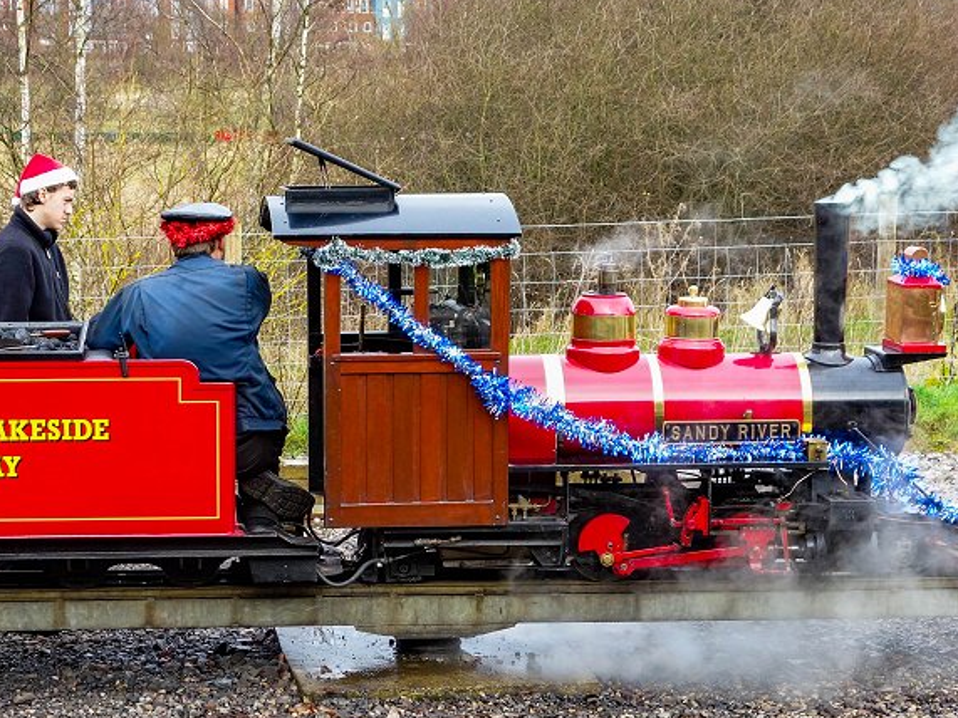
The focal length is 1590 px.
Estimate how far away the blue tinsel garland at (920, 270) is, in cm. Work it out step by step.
Edge pixels: (890, 267), (950, 278)
Actual span: about 33.0 cm
Apparent span = sqrt((950 - 890)^2 + (278 - 267)^2) = 61 px
Depth = focal length * actual span / apparent span = 1590 * 33.0 / 61 = 860.2 cm
